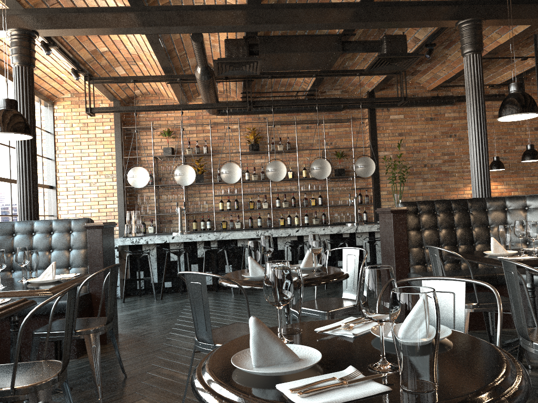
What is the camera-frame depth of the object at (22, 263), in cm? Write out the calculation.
Opposite edges: (21, 247), (22, 282)
True size parallel to the image plane ≈ 25.5 cm
Size in pixels = sqrt((22 - 21)^2 + (282 - 247)^2) = 35 px
Focal length ≈ 470 px
Distance from the camera = focal length * true size / size in pixels = 470 * 25.5 / 35 = 342.4 cm
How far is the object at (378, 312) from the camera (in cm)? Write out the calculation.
Opposite edges: (378, 264), (380, 372)
True size parallel to the image plane ≈ 26.3 cm
Size in pixels = sqrt((380 - 378)^2 + (372 - 264)^2) = 108 px
Distance from the camera = focal length * true size / size in pixels = 470 * 26.3 / 108 = 114.5 cm
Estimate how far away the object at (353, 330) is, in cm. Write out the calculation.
Opposite edges: (315, 330), (377, 323)
True size parallel to the image plane ≈ 20.3 cm
Size in pixels = sqrt((377 - 315)^2 + (330 - 323)^2) = 62 px
Distance from the camera = focal length * true size / size in pixels = 470 * 20.3 / 62 = 153.9 cm
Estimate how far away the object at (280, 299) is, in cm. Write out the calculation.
Opposite edges: (284, 261), (284, 343)
True size parallel to the image plane ≈ 24.5 cm
Size in pixels = 343 - 261 = 82 px
Distance from the camera = focal length * true size / size in pixels = 470 * 24.5 / 82 = 140.4 cm
